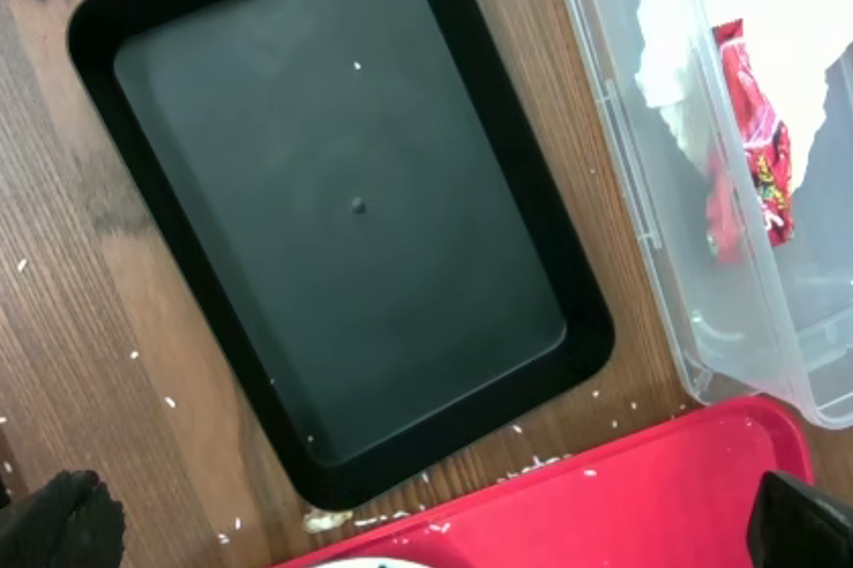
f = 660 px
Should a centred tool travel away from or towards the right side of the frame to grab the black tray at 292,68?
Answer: away from
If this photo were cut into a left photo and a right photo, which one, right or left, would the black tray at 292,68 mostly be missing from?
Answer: right
